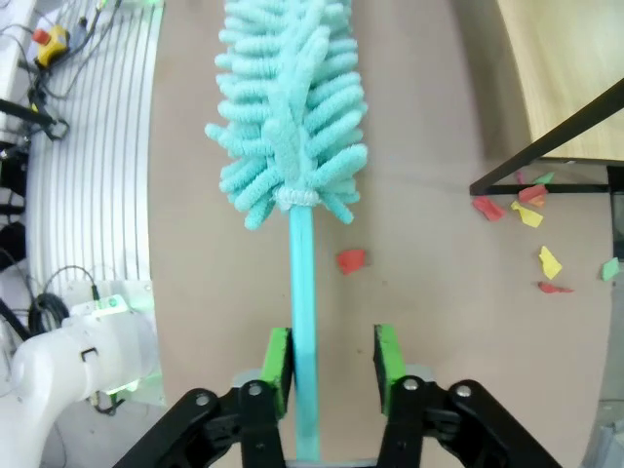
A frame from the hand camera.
Measured from the camera, the farther of the surface at (185,367) and the flat teal handle at pixel (303,283) is the surface at (185,367).
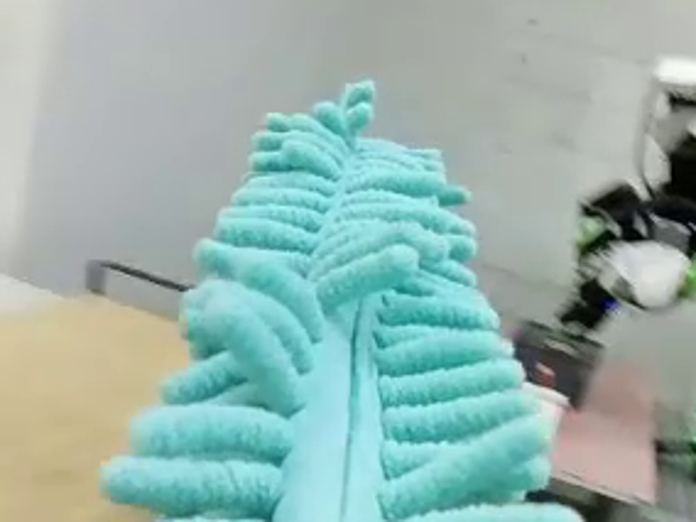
Measured from the camera, the farther of the surface at (64,140) and the surface at (484,35) is the surface at (484,35).
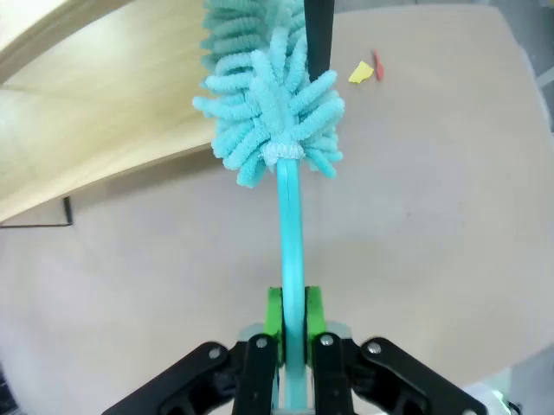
Measured from the camera, the farther of the surface at (65,277) and the fluffy duster at pixel (268,130) is the surface at (65,277).
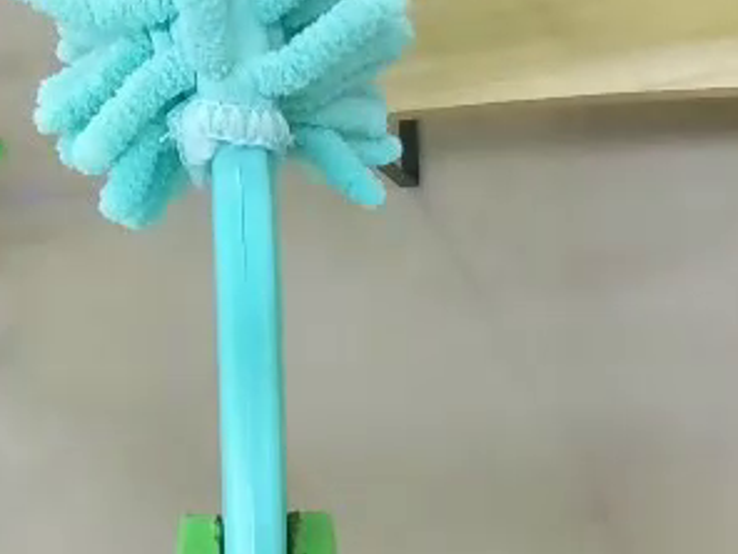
Measured from the camera, the farther of the surface at (619,163) and the surface at (375,26) is the surface at (619,163).
